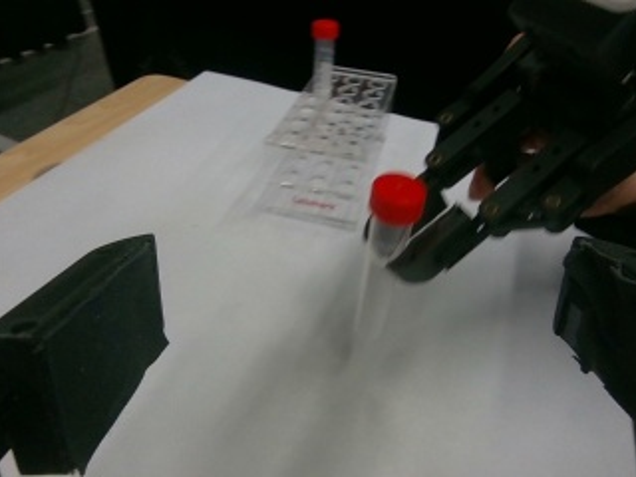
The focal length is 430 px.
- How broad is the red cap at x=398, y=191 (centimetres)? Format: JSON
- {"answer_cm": 2.1}
